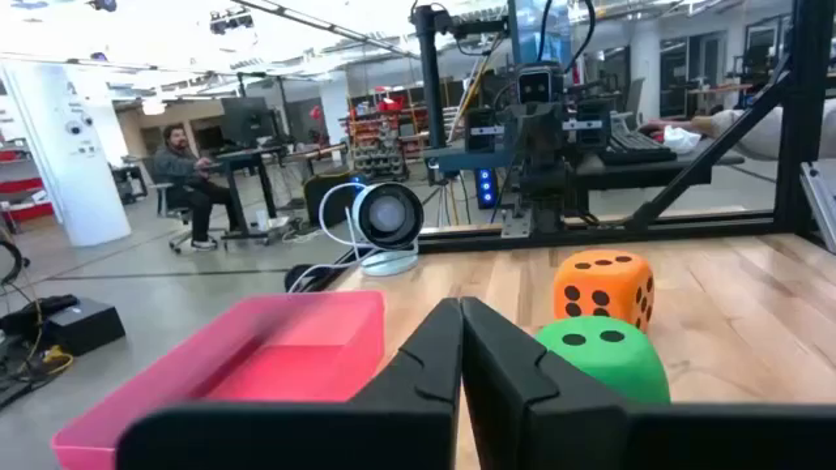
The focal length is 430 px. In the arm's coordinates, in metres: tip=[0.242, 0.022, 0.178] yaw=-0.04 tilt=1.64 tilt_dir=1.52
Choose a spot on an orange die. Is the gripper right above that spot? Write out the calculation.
Orange die: at (605, 276)
Going straight down, the gripper lands: below the image
Error right in the image ~ 0.148 m
Error up in the image ~ 0.278 m
Image right, in the arm's axes = (cos(yaw), sin(yaw)) = (cos(-0.04), sin(-0.04)) = (0.999, -0.040)
Image up, in the arm's axes = (-sin(yaw), cos(yaw)) = (0.040, 0.999)
Move = error right * image right + error up * image up = 0.148 * (0.999, -0.040) + 0.278 * (0.040, 0.999) = (0.159, 0.272) m
Target = tip + move = (0.242, 0.022) + (0.159, 0.272) = (0.401, 0.294) m
Length of the move = sqrt(0.159**2 + 0.272**2) = 0.315 m
Lined up (within 0.02 m)? 0.315 >= 0.02, so no
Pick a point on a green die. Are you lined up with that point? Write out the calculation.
Green die: at (602, 345)
Going straight down, the gripper lands: below the image
Error right in the image ~ 0.100 m
Error up in the image ~ 0.164 m
Image right, in the arm's axes = (cos(yaw), sin(yaw)) = (cos(-0.04), sin(-0.04)) = (0.999, -0.040)
Image up, in the arm's axes = (-sin(yaw), cos(yaw)) = (0.040, 0.999)
Move = error right * image right + error up * image up = 0.100 * (0.999, -0.040) + 0.164 * (0.040, 0.999) = (0.106, 0.160) m
Target = tip + move = (0.242, 0.022) + (0.106, 0.160) = (0.348, 0.182) m
Length of the move = sqrt(0.106**2 + 0.160**2) = 0.192 m
Lined up (within 0.02 m)? 0.192 >= 0.02, so no
